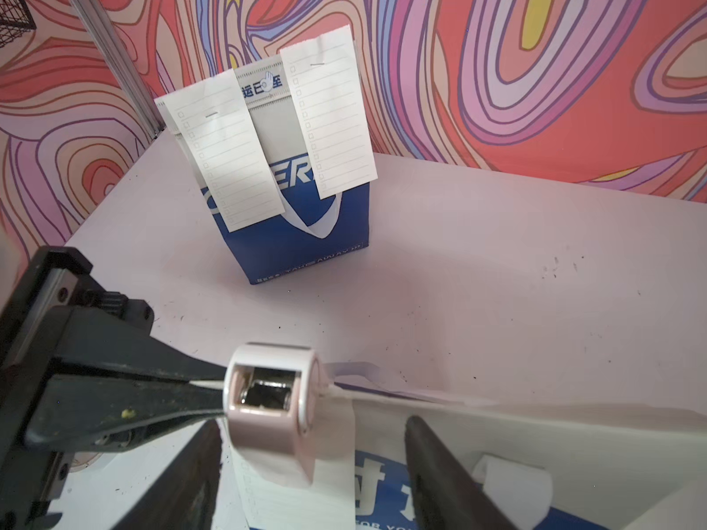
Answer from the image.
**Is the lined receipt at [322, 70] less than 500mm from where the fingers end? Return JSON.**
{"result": true}

